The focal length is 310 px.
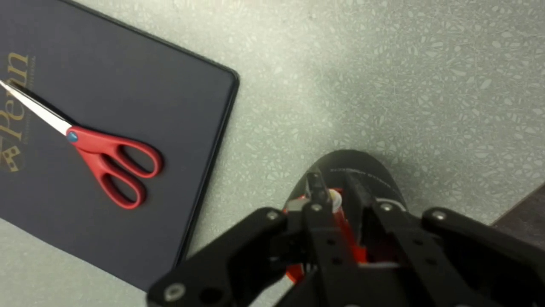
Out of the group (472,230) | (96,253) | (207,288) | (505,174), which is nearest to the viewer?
(207,288)

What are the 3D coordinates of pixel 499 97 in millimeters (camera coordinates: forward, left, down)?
(210, -151, -38)

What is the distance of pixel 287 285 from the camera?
323 mm

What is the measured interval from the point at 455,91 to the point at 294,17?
4.86 inches

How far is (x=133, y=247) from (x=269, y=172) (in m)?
0.17

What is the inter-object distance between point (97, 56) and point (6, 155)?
16.1 centimetres

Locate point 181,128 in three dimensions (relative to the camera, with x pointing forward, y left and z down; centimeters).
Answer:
(27.1, 8.1, -2.2)

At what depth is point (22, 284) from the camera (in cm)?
45.8

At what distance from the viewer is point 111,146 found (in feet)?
0.92

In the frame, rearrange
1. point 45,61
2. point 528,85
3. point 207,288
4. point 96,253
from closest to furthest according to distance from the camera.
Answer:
point 207,288, point 528,85, point 45,61, point 96,253

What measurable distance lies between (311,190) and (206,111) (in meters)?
0.15

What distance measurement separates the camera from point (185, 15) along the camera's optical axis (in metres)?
0.24

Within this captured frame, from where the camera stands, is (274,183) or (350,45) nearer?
(350,45)

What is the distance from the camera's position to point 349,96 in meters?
0.23

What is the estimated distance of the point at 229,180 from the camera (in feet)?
0.96

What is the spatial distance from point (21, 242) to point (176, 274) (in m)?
0.46

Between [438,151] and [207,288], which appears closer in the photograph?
[207,288]

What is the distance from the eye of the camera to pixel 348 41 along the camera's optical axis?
0.22 meters

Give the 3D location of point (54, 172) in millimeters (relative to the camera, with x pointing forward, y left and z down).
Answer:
(315, 221, 19)

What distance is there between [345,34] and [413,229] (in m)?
0.16

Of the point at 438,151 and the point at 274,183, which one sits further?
the point at 274,183

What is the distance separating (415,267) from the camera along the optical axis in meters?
0.09

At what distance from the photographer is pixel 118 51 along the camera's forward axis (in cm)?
26.2
